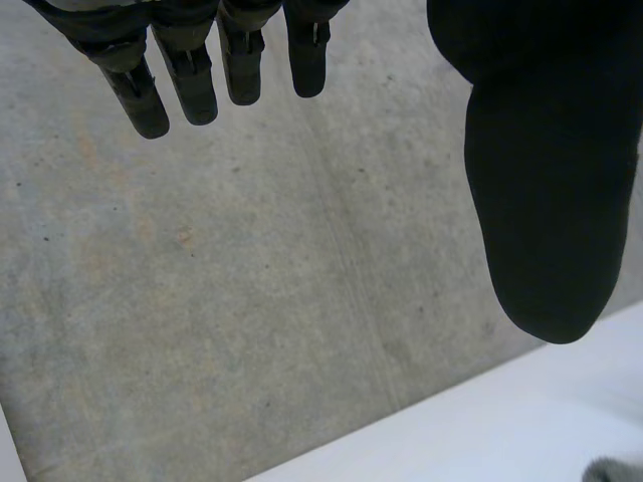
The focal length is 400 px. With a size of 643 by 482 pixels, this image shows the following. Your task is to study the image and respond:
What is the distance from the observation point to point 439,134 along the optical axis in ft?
2.420

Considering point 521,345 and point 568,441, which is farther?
point 521,345

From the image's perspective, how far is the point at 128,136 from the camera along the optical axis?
2.076 ft

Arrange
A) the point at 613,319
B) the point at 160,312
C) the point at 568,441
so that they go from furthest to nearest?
1. the point at 613,319
2. the point at 160,312
3. the point at 568,441

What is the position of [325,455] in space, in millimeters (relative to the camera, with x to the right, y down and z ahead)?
(4, 339, 630)

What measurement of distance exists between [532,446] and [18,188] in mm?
813

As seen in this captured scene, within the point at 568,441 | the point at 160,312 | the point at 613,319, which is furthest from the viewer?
the point at 613,319

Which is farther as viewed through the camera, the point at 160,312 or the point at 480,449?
the point at 160,312

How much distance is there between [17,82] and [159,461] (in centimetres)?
63.3

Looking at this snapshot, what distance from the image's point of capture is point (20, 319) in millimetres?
592

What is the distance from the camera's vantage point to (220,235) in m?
0.652

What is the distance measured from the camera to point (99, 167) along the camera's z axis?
623 millimetres

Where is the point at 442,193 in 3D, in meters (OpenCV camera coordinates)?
(0.223, -0.095, 0.732)

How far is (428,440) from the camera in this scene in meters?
0.577

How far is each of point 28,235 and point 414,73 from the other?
2.320 feet

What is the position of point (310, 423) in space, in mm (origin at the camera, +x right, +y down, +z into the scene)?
(-19, 303, 664)

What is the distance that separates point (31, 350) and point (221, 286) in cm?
29.6

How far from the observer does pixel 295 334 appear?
2.188 ft

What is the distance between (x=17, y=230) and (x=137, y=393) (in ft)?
1.018

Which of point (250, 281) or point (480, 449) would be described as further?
point (250, 281)

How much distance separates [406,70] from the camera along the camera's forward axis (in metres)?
0.731

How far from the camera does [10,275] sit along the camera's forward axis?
59.3cm

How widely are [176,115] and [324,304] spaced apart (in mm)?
401
